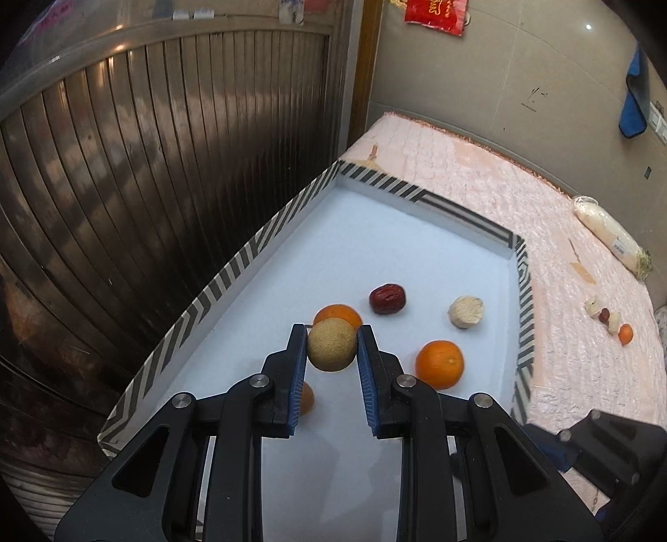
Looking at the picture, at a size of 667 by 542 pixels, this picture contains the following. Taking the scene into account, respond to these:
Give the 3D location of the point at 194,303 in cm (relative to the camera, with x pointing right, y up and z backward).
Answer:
(-8.2, -1.9, -14.1)

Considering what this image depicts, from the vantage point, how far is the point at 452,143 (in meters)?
0.45

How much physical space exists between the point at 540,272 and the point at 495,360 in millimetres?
162

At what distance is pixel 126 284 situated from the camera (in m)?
0.22

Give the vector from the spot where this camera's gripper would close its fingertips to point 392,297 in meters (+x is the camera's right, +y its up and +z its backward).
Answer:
(0.045, 0.018, -0.047)

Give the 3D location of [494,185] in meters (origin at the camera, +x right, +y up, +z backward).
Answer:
(0.284, 0.150, -0.358)

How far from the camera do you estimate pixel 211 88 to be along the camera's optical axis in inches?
8.82

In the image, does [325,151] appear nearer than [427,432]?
No

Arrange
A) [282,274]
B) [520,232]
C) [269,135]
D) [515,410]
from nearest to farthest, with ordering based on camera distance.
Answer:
[515,410]
[282,274]
[520,232]
[269,135]

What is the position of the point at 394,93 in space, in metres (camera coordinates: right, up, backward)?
(0.190, 0.522, -0.598)

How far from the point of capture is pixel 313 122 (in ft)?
1.66

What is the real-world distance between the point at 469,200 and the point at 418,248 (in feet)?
0.50

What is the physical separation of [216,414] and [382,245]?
199 mm

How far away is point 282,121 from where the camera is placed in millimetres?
397

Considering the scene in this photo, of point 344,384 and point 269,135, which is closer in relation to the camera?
point 344,384

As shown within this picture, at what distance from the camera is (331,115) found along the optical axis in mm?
560

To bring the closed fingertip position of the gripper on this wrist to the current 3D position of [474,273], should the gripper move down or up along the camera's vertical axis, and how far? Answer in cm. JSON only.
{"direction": "up", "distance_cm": 3.4}

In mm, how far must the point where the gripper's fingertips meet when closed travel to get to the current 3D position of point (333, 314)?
21

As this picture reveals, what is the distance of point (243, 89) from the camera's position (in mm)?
273

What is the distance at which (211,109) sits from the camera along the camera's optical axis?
0.24 metres

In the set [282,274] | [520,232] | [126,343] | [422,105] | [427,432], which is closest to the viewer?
[427,432]

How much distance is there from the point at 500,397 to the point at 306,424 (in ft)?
0.47

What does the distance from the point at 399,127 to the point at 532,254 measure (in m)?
0.37

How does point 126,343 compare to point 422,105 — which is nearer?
point 126,343

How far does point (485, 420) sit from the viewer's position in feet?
0.18

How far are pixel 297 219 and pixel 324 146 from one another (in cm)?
46.6

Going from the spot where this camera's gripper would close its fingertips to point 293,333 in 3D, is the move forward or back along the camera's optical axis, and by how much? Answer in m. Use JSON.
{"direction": "back", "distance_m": 0.021}
